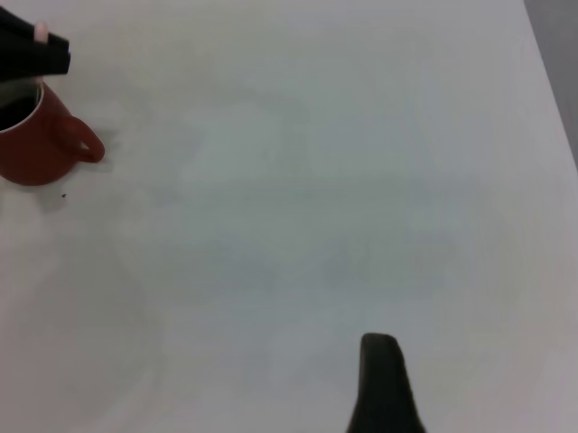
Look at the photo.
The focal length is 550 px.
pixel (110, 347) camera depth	48.7 cm.
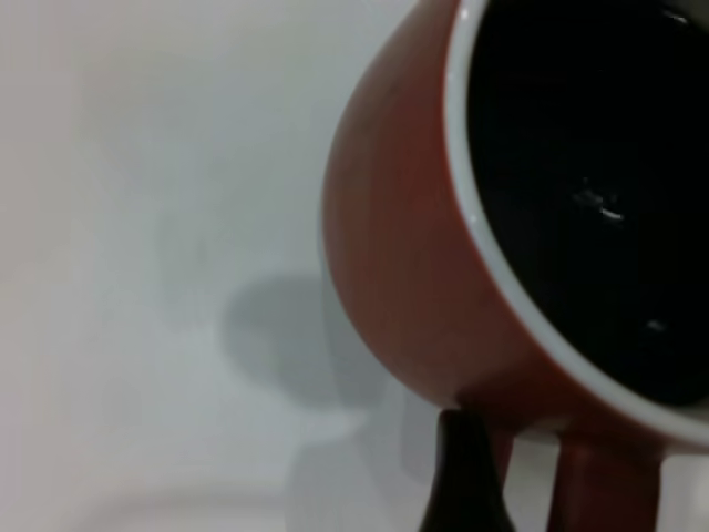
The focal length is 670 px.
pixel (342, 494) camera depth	17.2 cm.
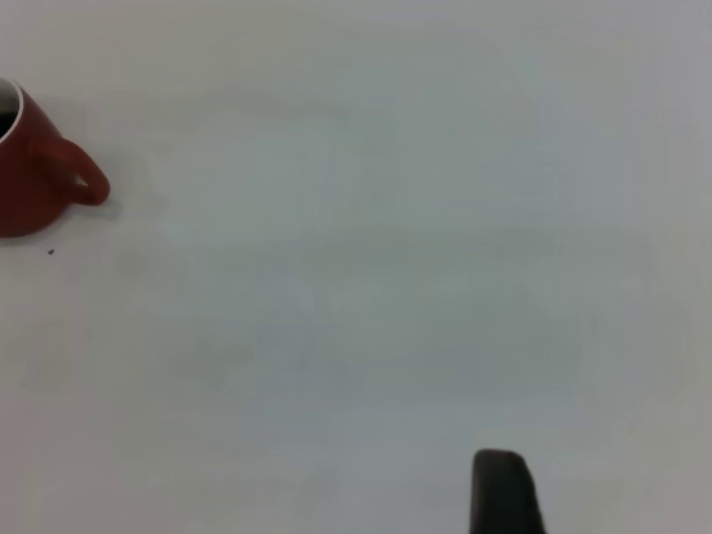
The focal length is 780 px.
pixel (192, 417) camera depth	50.1 cm.
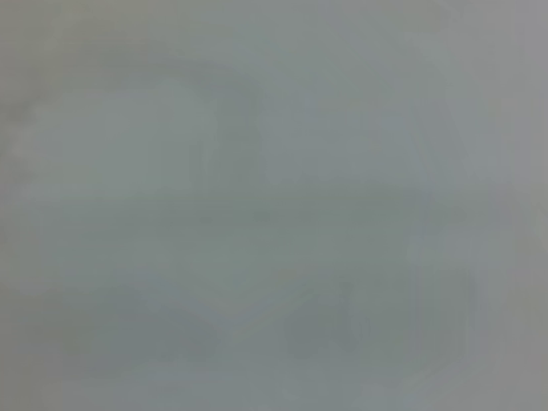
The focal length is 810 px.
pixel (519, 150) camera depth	59.9 cm.
